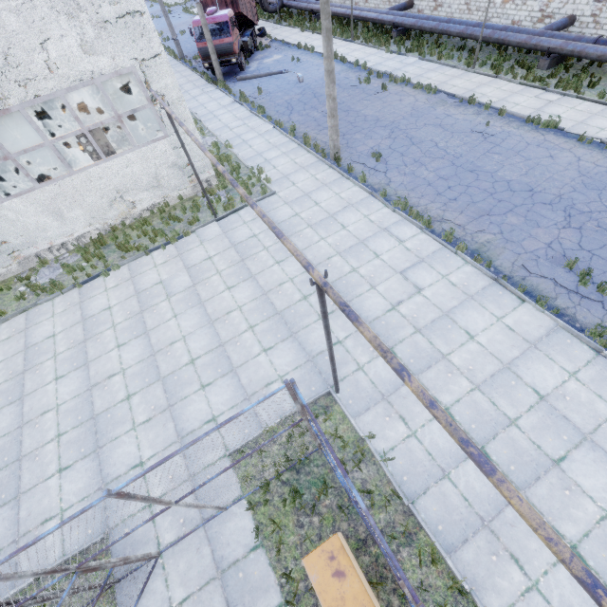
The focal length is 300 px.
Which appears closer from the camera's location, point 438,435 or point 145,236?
point 438,435

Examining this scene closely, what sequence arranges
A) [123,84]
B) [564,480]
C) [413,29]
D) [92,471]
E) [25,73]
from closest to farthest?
1. [564,480]
2. [92,471]
3. [25,73]
4. [123,84]
5. [413,29]

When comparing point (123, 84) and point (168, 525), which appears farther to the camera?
point (123, 84)

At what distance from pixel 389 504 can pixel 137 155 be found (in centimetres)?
1487

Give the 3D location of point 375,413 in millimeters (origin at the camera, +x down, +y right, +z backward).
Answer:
(2723, 1765, -7480)

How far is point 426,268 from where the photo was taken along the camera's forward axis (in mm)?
9922

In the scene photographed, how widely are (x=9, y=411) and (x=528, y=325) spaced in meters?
15.2

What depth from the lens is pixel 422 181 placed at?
12.7 meters

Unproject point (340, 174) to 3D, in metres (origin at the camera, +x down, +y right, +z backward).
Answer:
(-5.95, 1.72, -13.95)

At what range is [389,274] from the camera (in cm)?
1003

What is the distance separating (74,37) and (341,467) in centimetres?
1431

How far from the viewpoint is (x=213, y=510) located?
677 cm

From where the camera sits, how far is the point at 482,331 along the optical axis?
8.34 m

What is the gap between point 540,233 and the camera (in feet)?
33.1

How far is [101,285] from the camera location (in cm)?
1191

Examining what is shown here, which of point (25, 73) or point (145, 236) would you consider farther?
point (145, 236)

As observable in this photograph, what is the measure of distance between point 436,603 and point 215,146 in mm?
20167

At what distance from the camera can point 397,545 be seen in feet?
19.5

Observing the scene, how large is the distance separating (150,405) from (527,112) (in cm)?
2041

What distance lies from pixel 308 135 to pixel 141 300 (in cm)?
1181

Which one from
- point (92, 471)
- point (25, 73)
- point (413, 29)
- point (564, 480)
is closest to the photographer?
point (564, 480)

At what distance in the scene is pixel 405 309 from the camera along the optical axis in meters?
9.13

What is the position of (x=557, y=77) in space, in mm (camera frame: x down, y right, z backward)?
(-12146, 13623, -16297)
